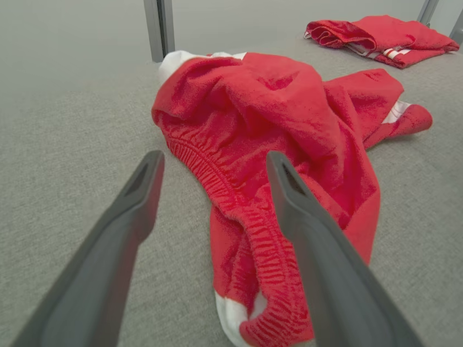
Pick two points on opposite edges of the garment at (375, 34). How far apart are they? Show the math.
True size ≈ 19.5 cm
Edges: (323, 19), (441, 54)
Size in the image = √((441 − 323)² + (54 − 19)²) = 123 px
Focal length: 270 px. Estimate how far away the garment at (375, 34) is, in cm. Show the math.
Depth = focal length × true size ÷ size in the image = 270 × 19.5 ÷ 123 = 42.8 cm
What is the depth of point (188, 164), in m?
0.214
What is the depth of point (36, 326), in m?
0.052
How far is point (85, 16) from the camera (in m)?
0.571
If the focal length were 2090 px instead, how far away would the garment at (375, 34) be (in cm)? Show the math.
Depth = focal length × true size ÷ size in the image = 2090 × 19.5 ÷ 123 = 331.3 cm
